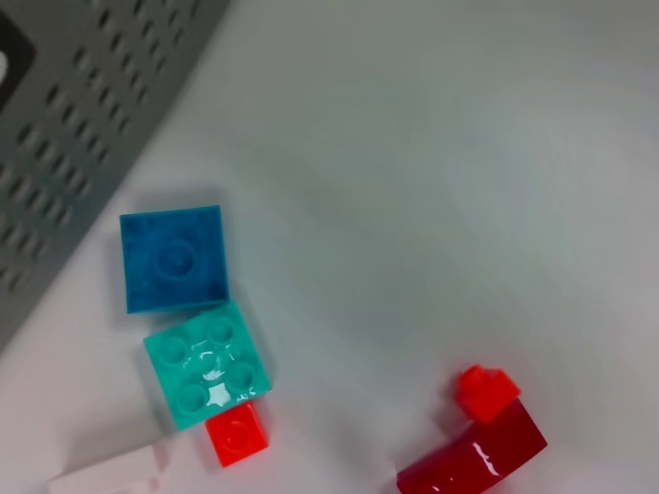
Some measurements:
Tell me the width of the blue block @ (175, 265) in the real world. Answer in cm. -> About 3.1 centimeters
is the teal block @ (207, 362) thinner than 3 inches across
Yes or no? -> Yes
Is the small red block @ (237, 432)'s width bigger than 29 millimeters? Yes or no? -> No
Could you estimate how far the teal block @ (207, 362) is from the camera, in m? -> About 0.198 meters
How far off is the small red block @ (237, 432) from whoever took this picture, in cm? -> About 19.5 centimeters
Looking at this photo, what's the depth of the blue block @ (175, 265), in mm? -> About 202 millimeters
